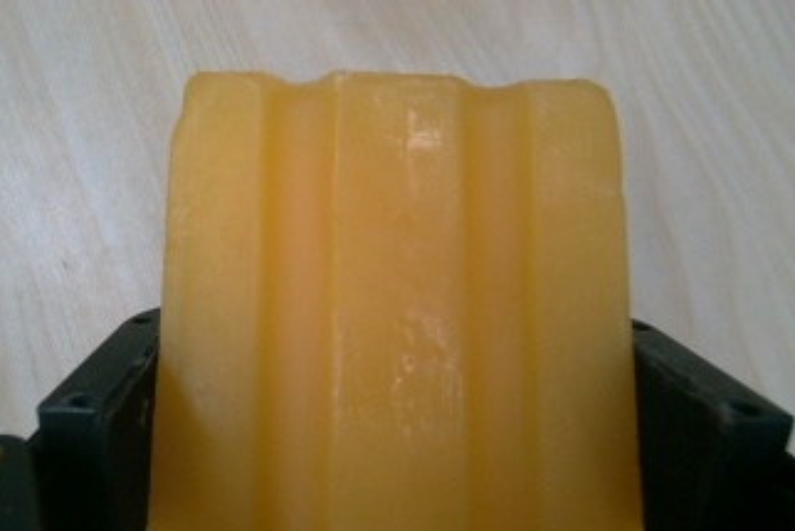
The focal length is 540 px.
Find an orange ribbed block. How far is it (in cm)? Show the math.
Pixel: (386, 334)
Opposite edges: (161, 332), (630, 332)
Size in pixels = 630 − 161 = 469 px
Actual size ≈ 6.7 cm
Depth = focal length × actual size ÷ size in pixels = 540 × 6.7 ÷ 469 = 7.7 cm
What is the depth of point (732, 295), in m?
0.144
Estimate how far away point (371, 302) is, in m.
0.074
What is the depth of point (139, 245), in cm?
14.3
